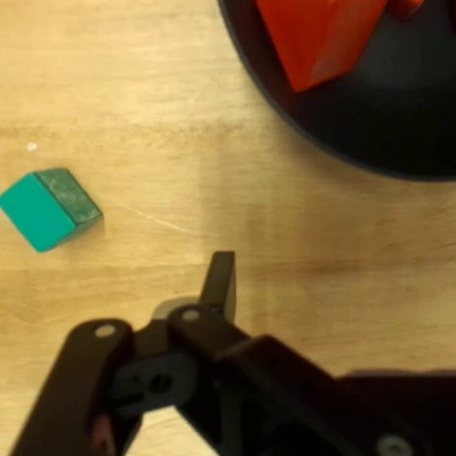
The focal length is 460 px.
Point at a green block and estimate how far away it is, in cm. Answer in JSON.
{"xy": [50, 209], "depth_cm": 21.7}
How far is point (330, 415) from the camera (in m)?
0.074
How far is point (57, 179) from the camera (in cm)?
23.1
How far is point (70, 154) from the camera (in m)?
0.245
